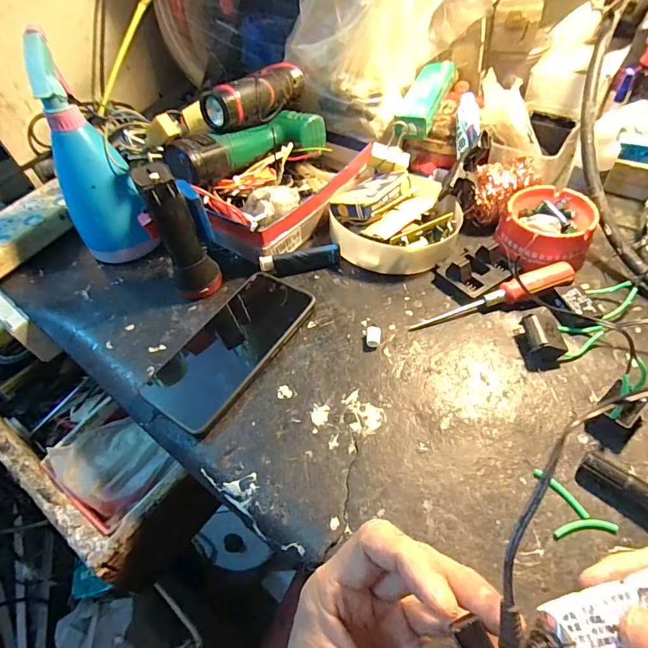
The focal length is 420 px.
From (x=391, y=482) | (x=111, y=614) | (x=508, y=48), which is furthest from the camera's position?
(x=111, y=614)

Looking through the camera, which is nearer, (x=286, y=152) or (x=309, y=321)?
(x=309, y=321)

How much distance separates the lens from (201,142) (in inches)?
15.74

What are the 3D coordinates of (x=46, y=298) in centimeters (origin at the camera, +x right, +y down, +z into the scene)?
(-28.9, -2.6, 43.6)

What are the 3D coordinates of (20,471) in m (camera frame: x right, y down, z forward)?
(-0.283, 0.137, 0.391)

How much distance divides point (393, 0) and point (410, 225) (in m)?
0.23

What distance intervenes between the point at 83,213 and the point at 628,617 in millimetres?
495

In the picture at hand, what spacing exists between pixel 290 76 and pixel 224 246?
200mm

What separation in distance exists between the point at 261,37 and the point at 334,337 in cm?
45.7

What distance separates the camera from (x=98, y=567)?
345 mm

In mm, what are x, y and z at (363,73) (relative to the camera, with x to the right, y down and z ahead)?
(43, -272, 456)

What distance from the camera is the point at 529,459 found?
0.30m

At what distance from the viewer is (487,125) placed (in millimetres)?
447

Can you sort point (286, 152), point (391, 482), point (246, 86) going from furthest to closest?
point (286, 152)
point (246, 86)
point (391, 482)

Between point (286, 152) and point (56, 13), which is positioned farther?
point (56, 13)

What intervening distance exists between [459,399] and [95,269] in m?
0.41

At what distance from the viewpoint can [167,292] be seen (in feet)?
1.42

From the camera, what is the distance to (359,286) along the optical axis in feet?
1.36

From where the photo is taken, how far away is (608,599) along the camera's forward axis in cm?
16.9

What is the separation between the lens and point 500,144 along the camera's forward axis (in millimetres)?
453

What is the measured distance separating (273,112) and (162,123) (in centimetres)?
12.4

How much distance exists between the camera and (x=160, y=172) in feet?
1.12

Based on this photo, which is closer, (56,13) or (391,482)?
(391,482)
